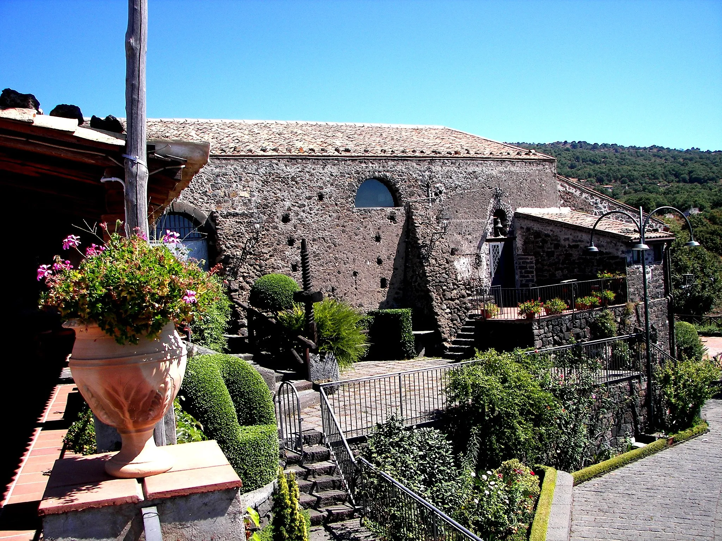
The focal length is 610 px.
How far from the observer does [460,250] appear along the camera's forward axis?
60.8ft

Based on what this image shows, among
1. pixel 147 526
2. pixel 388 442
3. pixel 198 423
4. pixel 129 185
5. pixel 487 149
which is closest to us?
pixel 147 526

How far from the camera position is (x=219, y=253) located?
14.8m

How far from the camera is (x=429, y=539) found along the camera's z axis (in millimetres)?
6977

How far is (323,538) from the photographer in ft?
22.8

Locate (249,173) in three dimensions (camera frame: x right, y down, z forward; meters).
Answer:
(-2.82, -2.47, 15.52)

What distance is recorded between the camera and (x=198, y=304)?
3416 mm

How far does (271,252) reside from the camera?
15.6 meters

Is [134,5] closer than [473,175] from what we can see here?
Yes

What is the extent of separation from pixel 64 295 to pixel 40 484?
7.66 feet

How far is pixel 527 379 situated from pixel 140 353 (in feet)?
28.6

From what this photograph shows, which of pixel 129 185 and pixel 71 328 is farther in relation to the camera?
pixel 129 185

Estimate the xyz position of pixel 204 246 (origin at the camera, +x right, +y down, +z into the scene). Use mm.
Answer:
(-3827, -598, 14969)

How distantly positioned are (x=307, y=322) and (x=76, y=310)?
8.59m

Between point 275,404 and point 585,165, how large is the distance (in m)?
53.1

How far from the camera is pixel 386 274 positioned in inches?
684

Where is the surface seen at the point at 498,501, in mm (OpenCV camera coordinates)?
(1855, 3127, 8281)

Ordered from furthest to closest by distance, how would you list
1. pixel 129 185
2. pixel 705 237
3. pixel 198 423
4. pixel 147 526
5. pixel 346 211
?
1. pixel 705 237
2. pixel 346 211
3. pixel 198 423
4. pixel 129 185
5. pixel 147 526

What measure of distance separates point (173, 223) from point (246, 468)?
904 centimetres

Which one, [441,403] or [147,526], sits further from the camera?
[441,403]

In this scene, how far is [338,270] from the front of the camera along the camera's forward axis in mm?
16562

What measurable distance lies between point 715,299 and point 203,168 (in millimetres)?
26215

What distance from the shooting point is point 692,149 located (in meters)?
75.5
